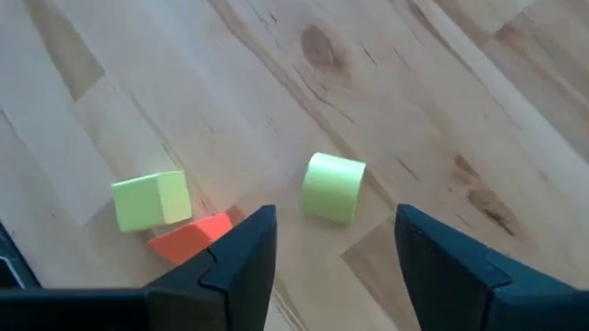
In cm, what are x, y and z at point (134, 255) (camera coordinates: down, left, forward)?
(5.9, 10.5, 23.0)

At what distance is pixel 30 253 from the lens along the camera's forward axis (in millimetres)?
248

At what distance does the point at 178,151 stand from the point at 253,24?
0.304 ft

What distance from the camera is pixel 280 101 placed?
0.21 m

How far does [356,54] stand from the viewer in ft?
0.65

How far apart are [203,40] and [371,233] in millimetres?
159

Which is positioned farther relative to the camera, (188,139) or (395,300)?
(188,139)

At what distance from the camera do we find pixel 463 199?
18.5 cm

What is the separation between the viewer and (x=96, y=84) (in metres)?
0.24

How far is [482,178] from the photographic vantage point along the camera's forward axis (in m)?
0.18

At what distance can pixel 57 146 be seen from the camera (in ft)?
0.80

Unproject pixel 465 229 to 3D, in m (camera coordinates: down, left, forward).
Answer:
(0.035, -0.094, 0.185)

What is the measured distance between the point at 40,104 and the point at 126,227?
0.13 m

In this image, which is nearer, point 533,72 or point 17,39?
point 533,72

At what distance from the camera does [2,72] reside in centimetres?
25.8

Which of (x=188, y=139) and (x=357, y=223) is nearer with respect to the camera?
(x=357, y=223)

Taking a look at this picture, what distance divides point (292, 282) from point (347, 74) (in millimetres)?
127
